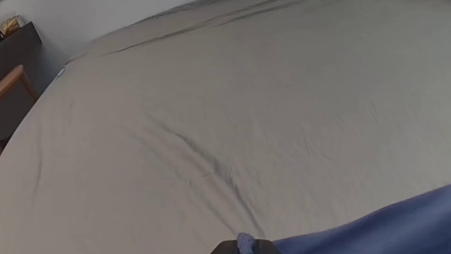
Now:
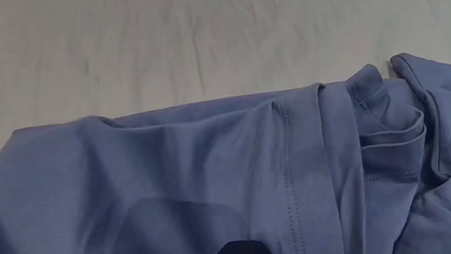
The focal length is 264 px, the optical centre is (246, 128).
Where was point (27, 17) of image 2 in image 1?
[304, 174]
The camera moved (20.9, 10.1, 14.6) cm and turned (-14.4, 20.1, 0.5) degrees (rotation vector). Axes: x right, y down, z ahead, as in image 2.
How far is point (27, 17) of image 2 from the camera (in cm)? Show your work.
Same point in image 1: (304, 174)
Lens distortion: too large to triangulate
Estimated depth ≈ 22.2 cm
